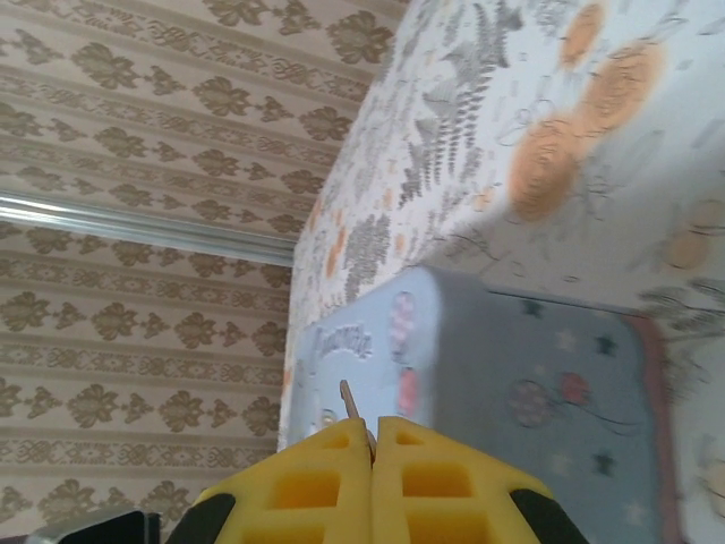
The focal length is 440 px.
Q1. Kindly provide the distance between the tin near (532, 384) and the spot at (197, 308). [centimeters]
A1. About 79.5 centimetres

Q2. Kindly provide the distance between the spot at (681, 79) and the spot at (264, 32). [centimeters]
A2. About 44.8 centimetres

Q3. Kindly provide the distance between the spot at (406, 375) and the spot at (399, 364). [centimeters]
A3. About 0.5 centimetres

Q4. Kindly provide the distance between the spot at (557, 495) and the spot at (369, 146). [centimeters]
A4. About 39.3 centimetres

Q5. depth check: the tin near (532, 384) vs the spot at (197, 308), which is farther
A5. The spot at (197, 308)

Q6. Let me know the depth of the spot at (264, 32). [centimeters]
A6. About 47.7 centimetres

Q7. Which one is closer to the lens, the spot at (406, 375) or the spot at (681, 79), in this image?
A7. The spot at (406, 375)

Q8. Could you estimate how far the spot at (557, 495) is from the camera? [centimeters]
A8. About 10.7 centimetres

